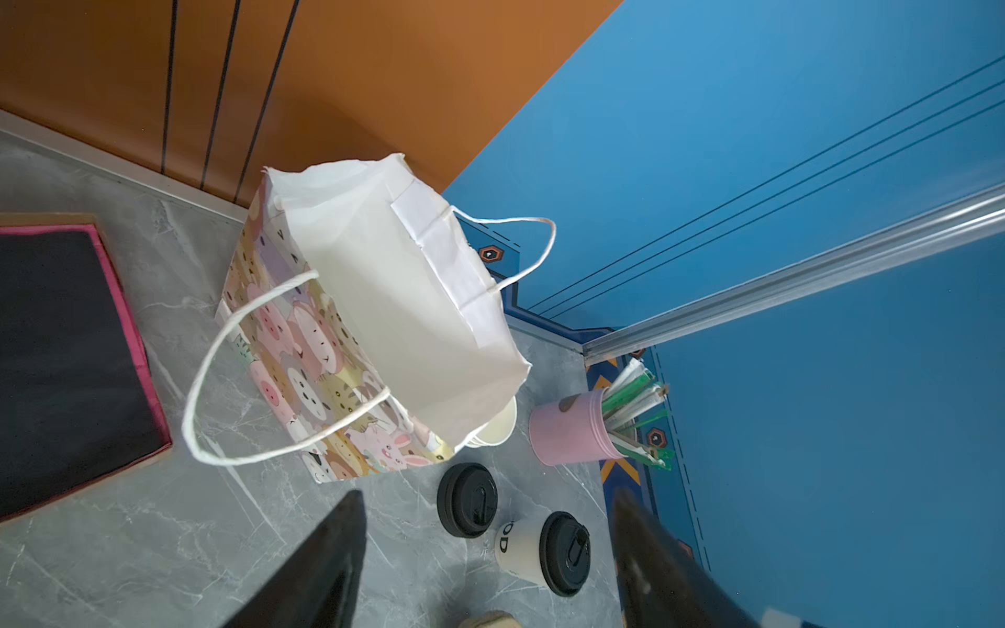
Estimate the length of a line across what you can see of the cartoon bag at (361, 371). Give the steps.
Real size ≈ 30.2 cm
Endpoints: (326, 480), (423, 183)
Size in pixels = sqrt((423 - 326)^2 + (480 - 183)^2) = 312 px
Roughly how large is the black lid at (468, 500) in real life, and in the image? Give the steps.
Real size ≈ 8.7 cm
Endpoints: (437, 500), (497, 500)
Size in pixels = 497 - 437 = 60 px
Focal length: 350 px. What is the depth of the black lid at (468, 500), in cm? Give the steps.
Distance = focal length * real size / size in pixels = 350 * 8.7 / 60 = 50.7 cm
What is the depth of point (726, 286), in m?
0.700
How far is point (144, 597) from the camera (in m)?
0.291
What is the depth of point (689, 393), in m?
0.736
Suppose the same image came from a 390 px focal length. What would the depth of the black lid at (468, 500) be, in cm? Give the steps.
Distance = focal length * real size / size in pixels = 390 * 8.7 / 60 = 56.5 cm
